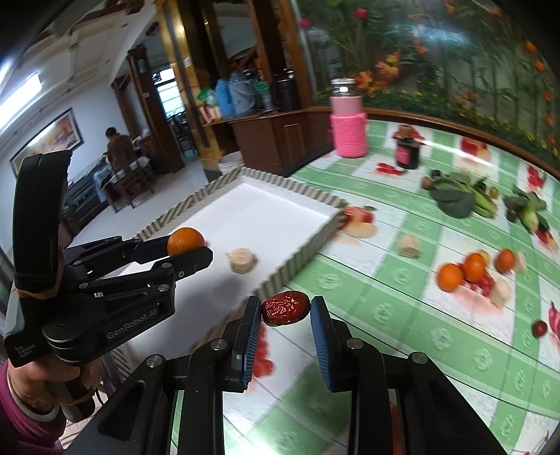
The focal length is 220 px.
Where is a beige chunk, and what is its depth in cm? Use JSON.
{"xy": [242, 259], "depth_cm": 24.7}
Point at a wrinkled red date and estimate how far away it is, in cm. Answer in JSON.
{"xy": [284, 308], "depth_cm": 11.5}
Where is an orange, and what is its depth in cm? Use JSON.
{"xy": [185, 239], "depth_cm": 16.3}
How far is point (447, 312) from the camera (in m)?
0.17
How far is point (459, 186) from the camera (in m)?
0.26
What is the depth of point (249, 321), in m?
0.10
